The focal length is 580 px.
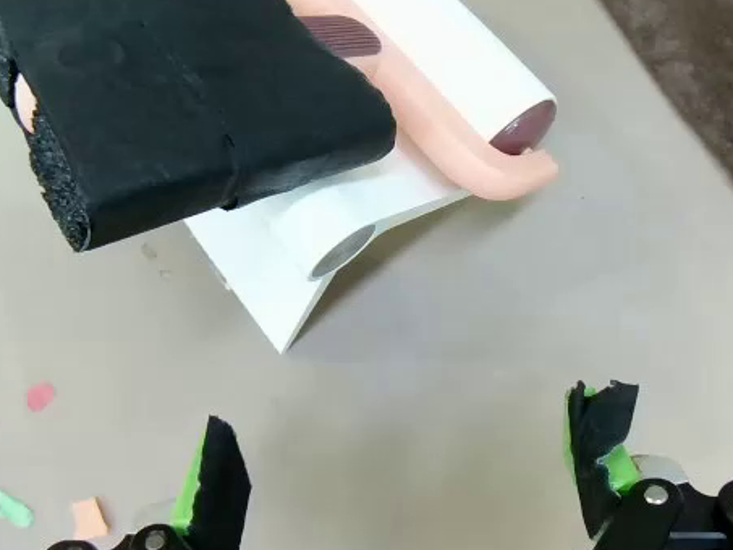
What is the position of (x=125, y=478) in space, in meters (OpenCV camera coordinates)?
(-0.116, 0.096, 0.252)

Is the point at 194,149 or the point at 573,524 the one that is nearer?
the point at 194,149

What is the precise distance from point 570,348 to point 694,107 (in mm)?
119

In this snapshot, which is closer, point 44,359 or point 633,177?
point 633,177

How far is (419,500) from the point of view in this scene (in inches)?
9.04

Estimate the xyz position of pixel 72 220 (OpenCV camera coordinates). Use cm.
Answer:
(-5.8, -1.0, 10.5)

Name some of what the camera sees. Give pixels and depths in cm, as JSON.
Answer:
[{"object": "lint roller", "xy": [423, 44], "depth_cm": 18.0}]

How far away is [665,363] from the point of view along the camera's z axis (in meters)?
0.218

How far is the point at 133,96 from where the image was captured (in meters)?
0.116

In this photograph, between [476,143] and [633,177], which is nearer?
[476,143]

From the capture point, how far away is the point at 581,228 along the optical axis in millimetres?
229

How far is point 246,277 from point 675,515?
182mm

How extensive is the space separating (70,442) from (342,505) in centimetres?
14.0

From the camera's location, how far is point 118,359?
0.843ft

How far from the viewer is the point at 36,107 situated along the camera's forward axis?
10.5cm

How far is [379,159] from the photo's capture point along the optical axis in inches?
6.33

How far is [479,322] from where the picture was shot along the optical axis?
232 millimetres

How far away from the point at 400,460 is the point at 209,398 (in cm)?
8.7
